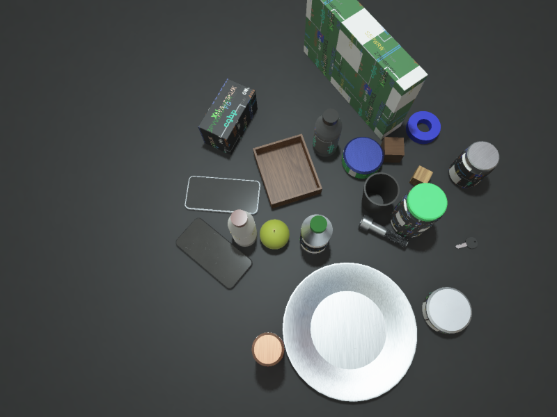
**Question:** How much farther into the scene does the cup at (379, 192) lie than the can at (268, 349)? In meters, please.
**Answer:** 0.200 meters

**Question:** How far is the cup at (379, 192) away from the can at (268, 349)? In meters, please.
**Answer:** 0.401 meters

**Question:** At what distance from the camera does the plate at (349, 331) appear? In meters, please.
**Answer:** 0.846 meters

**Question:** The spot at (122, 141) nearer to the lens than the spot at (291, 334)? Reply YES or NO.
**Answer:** NO

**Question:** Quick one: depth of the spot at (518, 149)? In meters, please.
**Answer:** 0.955 meters

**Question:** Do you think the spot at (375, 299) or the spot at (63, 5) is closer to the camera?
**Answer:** The spot at (375, 299)

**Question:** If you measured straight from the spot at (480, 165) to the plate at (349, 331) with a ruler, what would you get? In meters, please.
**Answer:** 0.403 meters

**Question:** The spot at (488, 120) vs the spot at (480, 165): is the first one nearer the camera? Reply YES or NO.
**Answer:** NO

